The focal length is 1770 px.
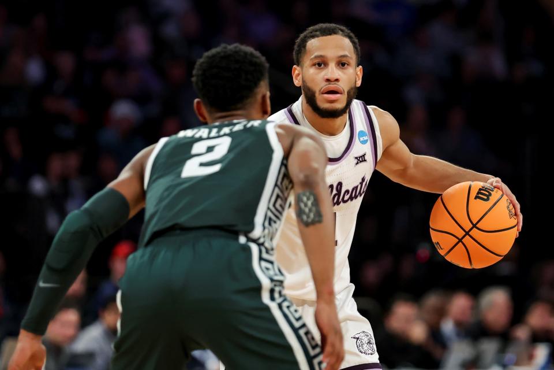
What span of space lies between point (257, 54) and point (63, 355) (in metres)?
9.90

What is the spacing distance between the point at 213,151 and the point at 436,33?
22.1m

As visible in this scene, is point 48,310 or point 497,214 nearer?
point 48,310

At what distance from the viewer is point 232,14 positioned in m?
26.4

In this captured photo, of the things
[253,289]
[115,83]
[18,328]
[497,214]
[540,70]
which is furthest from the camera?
[540,70]

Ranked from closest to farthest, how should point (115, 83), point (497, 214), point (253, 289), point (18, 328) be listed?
point (253, 289), point (497, 214), point (18, 328), point (115, 83)

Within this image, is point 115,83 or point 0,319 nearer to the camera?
point 0,319

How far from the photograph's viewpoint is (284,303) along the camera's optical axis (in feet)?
22.5

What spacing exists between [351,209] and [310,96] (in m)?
0.72

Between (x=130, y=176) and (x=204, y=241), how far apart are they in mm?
779

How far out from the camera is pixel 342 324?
10.0 meters

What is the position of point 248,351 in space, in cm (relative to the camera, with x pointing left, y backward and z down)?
(11, -660, 62)

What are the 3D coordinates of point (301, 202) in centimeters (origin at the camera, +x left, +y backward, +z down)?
(-10, -700, 7)

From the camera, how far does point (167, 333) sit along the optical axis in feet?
21.9

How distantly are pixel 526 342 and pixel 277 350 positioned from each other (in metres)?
14.0

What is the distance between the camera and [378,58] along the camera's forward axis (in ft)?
89.6

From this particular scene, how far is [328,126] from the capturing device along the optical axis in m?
10.6

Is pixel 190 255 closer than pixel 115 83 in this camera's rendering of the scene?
Yes

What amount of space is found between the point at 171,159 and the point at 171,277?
2.67 feet

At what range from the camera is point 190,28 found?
82.7 feet

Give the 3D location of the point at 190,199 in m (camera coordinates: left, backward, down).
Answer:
(0.34, -7.02, 0.06)

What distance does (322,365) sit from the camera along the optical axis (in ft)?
22.4

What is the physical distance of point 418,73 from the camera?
92.0 feet
